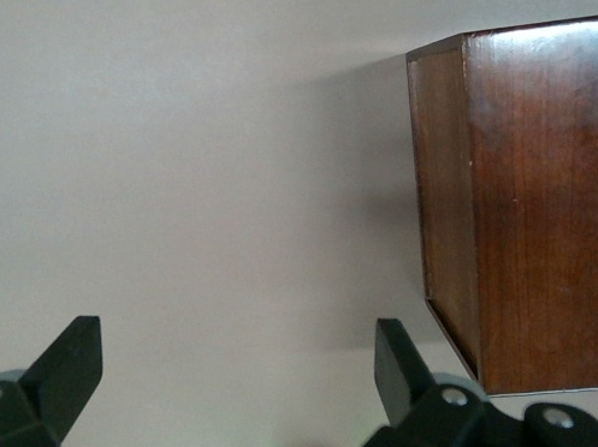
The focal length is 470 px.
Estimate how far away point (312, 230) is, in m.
0.649
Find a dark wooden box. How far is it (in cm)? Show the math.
Location: (551, 198)
Opposite edges: (526, 25), (551, 389)
Apparent size = sqrt((551 - 526)^2 + (389 - 25)^2) = 365 px
Physical size: about 34.0 cm
Depth = focal length * physical size / apparent size = 470 * 34.0 / 365 = 43.8 cm
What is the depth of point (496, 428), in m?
0.103
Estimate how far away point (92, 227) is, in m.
0.671
